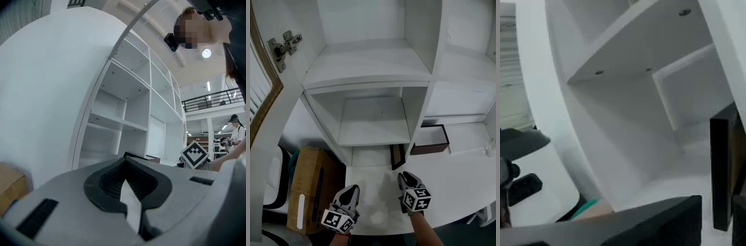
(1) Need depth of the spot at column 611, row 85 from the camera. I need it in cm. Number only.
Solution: 37.0
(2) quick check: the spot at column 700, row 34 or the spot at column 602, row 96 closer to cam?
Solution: spot at column 700, row 34
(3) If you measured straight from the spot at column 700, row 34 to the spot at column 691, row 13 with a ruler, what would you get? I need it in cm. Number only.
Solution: 9.0
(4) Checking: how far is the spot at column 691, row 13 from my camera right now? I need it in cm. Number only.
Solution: 17.8
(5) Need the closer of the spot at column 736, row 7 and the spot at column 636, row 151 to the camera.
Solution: spot at column 736, row 7
